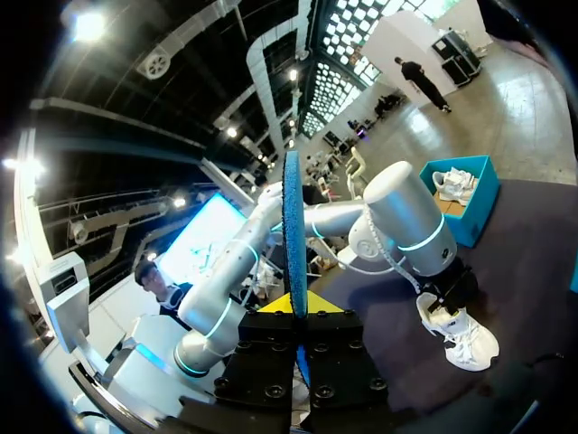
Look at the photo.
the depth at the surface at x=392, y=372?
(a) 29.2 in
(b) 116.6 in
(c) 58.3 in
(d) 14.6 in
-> (d)
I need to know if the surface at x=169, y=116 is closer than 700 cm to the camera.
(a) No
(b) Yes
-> (b)
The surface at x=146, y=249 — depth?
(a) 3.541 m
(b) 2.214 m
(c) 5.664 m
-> (c)
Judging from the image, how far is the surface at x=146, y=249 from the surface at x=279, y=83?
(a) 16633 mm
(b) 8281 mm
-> (b)
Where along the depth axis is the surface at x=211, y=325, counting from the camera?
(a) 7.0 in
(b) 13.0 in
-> (b)
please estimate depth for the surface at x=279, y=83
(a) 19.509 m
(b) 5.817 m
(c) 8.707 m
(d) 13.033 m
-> (b)
